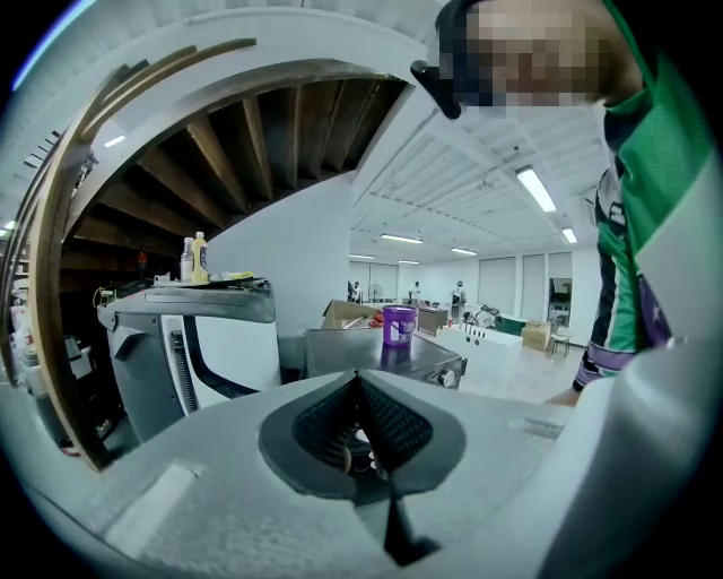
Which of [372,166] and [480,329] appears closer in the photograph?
[372,166]

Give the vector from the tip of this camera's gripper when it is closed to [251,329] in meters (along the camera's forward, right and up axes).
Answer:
(0.405, -0.368, -0.091)

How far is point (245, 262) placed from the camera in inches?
61.05

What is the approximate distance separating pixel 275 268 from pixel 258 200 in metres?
0.73

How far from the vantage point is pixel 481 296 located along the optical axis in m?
5.03

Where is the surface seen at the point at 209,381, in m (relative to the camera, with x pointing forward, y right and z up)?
(0.406, -0.479, -0.307)

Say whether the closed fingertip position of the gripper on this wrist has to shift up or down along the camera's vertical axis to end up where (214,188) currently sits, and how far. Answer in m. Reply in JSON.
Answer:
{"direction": "up", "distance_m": 0.778}

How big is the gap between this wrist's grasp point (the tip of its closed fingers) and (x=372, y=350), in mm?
631

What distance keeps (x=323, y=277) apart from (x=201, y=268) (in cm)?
136.7

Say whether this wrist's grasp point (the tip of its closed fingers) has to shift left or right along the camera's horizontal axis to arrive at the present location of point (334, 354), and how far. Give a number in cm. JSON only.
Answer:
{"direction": "left", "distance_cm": 9.6}

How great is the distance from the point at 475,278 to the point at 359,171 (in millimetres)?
5071

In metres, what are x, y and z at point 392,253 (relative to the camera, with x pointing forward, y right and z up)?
(5.166, 1.074, 1.025)

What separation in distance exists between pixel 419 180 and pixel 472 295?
4.36m

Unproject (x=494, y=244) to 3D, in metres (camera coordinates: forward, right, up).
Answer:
(4.330, 4.165, 1.288)

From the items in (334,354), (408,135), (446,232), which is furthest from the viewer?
(446,232)

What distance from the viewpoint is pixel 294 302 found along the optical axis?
5.838 ft

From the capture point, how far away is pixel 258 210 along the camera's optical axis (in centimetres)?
153.7

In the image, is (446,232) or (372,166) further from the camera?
(446,232)

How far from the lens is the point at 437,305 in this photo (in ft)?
17.85

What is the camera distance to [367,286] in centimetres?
553.0

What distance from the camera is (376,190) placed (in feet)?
8.31

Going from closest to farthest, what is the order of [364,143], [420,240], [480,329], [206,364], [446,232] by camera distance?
[206,364] < [364,143] < [480,329] < [446,232] < [420,240]

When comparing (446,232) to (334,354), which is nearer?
(334,354)

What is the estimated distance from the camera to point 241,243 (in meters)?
1.51

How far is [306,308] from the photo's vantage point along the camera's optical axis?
1.84 m

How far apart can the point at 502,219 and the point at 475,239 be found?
1.38 metres

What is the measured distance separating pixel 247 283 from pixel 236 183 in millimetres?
986
